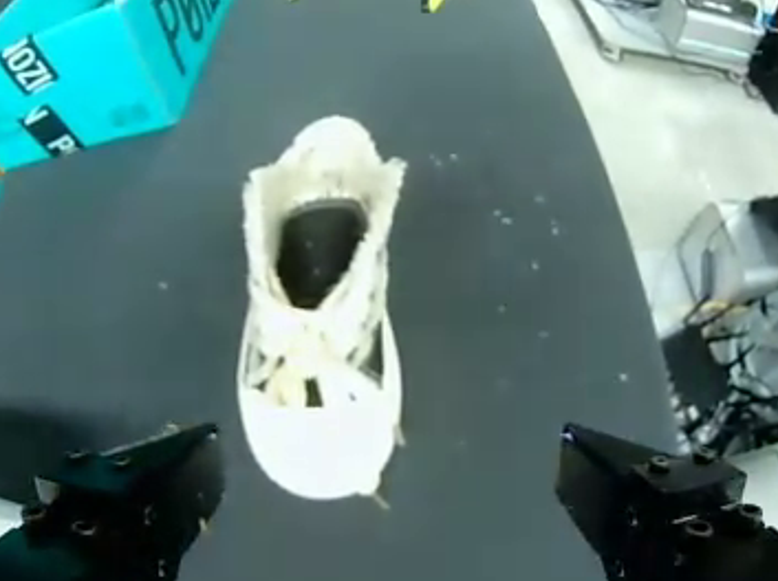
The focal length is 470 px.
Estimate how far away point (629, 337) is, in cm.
29.9
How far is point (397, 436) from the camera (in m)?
0.277
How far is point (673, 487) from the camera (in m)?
0.067
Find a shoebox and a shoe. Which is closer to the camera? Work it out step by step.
Shoebox: pixel (93, 60), depth ~ 33.5 cm
Shoe: pixel (318, 359), depth ~ 23.0 cm
Depths: 23.0 < 33.5
Answer: shoe
